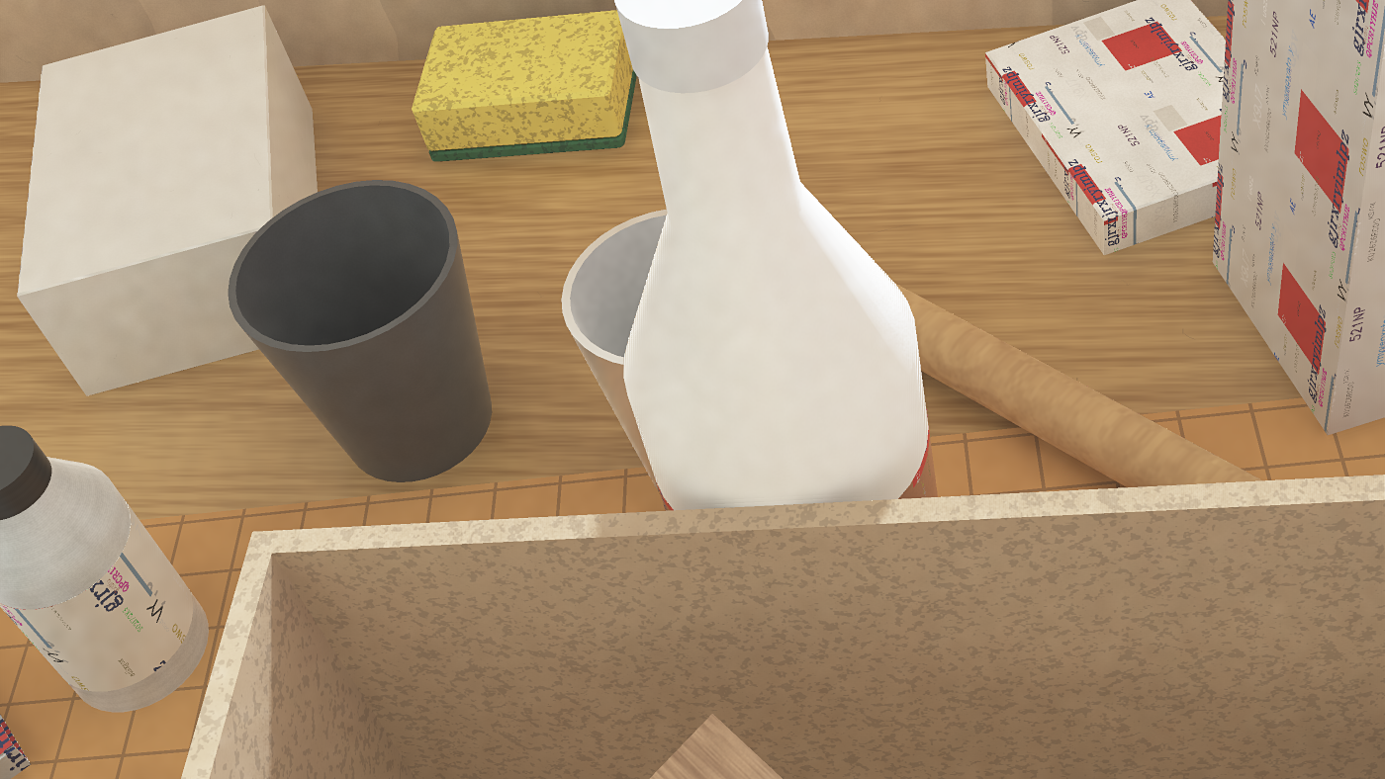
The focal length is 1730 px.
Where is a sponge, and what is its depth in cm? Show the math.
Position in the image: (525, 87)
Edges: (518, 20), (529, 154)
Size in pixels = √((529 − 518)² + (154 − 20)²) = 134 px
Actual size ≈ 6.6 cm
Depth = focal length × actual size ÷ size in pixels = 1730 × 6.6 ÷ 134 = 85.2 cm
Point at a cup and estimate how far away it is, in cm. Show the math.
Position in the image: (354, 287)
Edges: (291, 205), (484, 434)
Size in pixels = √((484 − 291)² + (434 − 205)²) = 299 px
Actual size ≈ 11.6 cm
Depth = focal length × actual size ÷ size in pixels = 1730 × 11.6 ÷ 299 = 67.1 cm
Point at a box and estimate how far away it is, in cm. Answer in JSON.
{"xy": [1122, 116], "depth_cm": 71.5}
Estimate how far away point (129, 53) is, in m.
0.799
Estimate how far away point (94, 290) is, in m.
0.708
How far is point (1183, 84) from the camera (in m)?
0.720
